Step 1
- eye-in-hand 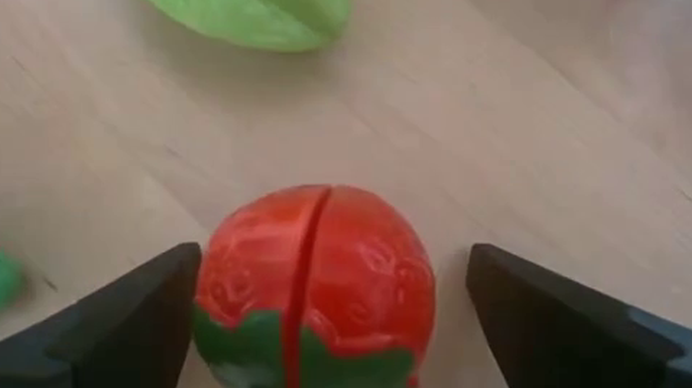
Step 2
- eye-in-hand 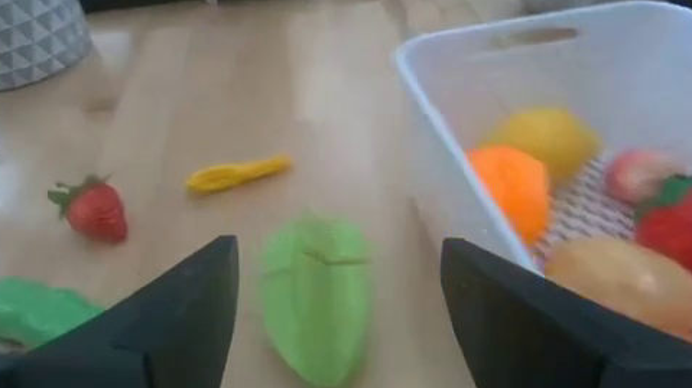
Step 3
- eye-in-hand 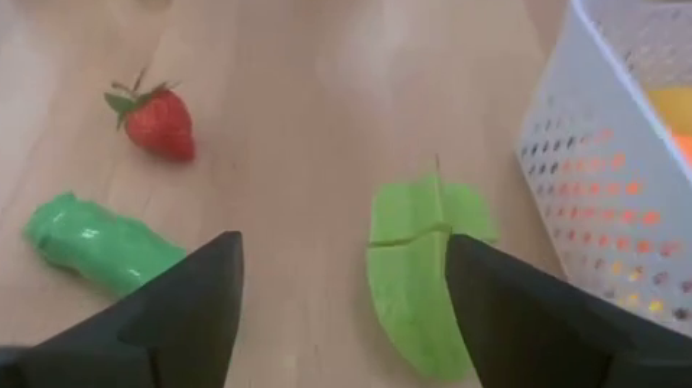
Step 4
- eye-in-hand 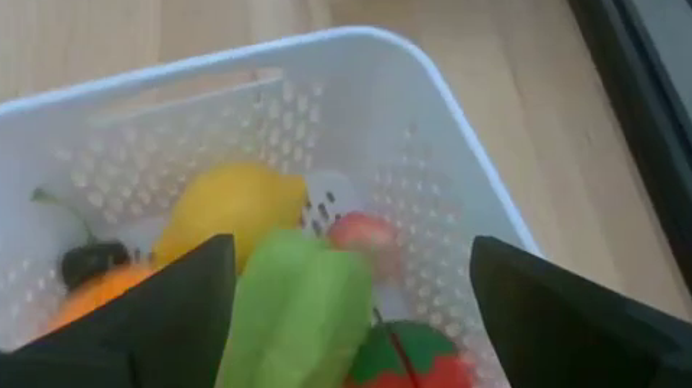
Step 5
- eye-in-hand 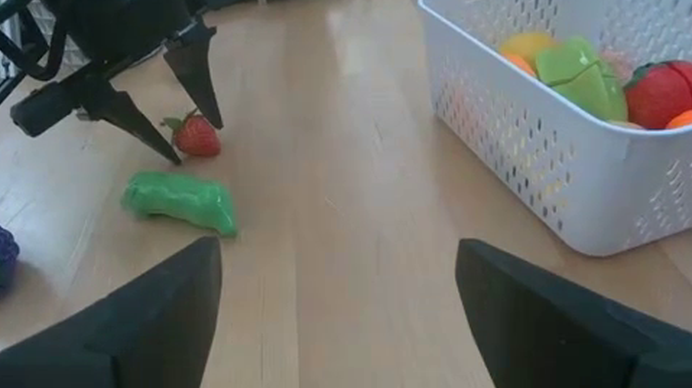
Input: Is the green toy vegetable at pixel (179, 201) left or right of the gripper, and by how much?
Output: 8.8 centimeters to the left.
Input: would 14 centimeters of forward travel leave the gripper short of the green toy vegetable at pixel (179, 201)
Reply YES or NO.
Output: YES.
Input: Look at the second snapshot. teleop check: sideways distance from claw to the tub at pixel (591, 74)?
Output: 14.9 centimeters to the right.
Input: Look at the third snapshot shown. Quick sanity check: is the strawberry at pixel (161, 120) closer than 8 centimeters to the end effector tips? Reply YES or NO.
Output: NO.
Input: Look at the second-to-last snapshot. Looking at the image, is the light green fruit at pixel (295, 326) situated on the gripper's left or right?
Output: Left.
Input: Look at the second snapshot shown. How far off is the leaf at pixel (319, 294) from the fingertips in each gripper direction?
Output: 0.3 centimeters to the left, then 5.5 centimeters down, then 7.0 centimeters forward.
